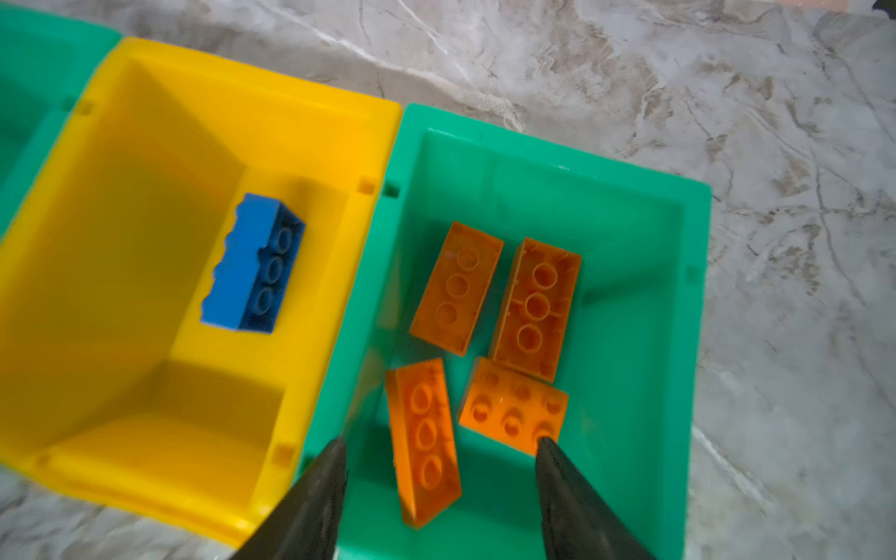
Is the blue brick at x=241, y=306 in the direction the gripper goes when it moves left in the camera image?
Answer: Yes
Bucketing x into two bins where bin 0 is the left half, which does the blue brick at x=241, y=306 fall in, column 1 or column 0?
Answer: Column 0
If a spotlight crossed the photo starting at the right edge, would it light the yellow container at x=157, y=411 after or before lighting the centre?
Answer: After
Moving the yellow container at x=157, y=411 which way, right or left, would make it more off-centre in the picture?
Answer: Left
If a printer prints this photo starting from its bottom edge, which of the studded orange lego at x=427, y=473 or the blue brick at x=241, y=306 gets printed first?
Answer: The studded orange lego
